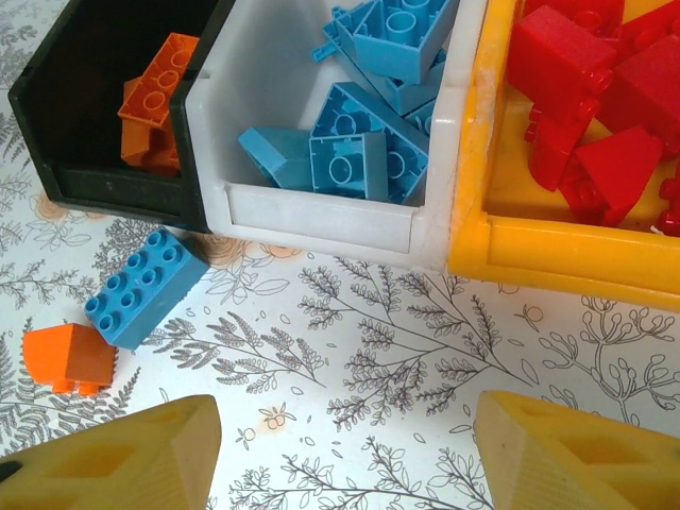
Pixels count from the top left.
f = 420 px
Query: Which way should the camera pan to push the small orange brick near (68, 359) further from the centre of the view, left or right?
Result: right
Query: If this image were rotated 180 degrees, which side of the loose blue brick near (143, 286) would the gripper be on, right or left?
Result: left
